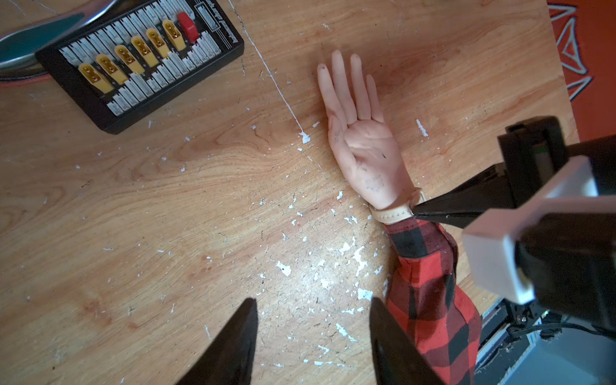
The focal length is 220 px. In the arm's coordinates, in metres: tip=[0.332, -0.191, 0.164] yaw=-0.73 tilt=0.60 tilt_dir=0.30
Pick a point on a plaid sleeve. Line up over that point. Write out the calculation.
Plaid sleeve: at (431, 306)
Spot straight below the gripper: (267, 240)
Offset right in the picture: about 0.172 m
Offset up in the picture: about -0.071 m
Picture right, in the arm's axes = (cos(yaw), sin(yaw)) = (cos(-0.73), sin(-0.73)) = (0.745, -0.667)
Picture up, in the arm's axes = (-sin(yaw), cos(yaw)) = (0.667, 0.745)
Move = offset right * picture right + offset up * picture up = 0.172 * (0.745, -0.667) + (-0.071) * (0.667, 0.745) = (0.081, -0.168) m
Target = tip + move = (0.332, -0.191) + (0.081, -0.168) = (0.413, -0.359) m
Distance to move = sqrt(0.081^2 + (-0.168)^2) = 0.187 m
Lined up before the move (within 0.02 m)? 0.187 >= 0.02, so no
